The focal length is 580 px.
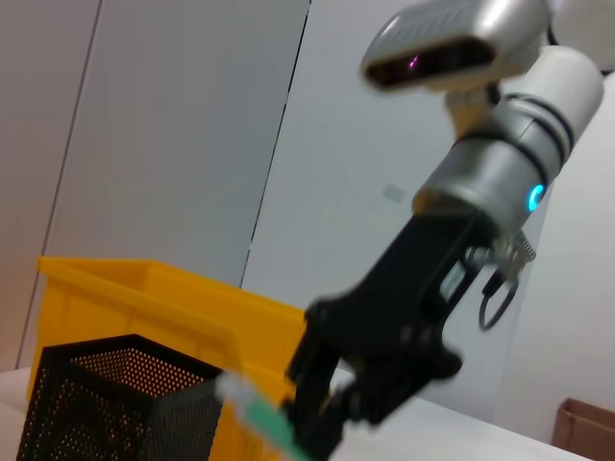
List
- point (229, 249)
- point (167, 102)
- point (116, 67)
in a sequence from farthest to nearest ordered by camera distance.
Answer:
point (229, 249) > point (167, 102) > point (116, 67)

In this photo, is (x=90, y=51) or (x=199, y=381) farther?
(x=90, y=51)

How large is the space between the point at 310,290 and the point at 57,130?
0.48 metres

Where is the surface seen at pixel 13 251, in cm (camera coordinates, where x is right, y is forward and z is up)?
(-24.7, 50.9, -1.5)

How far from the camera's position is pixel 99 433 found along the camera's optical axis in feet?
0.91

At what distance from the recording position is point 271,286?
0.92m

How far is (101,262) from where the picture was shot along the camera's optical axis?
1.665ft

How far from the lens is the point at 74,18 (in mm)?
509

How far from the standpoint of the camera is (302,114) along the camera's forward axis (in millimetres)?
919

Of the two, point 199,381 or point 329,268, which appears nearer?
point 199,381

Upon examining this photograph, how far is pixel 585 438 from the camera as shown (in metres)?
2.51

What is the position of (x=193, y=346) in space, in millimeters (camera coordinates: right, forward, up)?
(-74, 406, -78)

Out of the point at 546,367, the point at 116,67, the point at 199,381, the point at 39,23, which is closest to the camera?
the point at 199,381

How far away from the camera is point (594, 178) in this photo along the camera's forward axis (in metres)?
2.79

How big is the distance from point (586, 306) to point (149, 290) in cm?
270.9

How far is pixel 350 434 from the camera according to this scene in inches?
23.29

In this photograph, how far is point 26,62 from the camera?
1.561ft

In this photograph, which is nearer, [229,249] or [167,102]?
[167,102]

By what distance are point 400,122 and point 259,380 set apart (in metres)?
0.50

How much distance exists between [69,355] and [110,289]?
0.13m

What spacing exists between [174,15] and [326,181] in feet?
1.18

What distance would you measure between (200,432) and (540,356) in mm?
2847

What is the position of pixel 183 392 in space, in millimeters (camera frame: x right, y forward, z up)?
(-58, 289, -78)
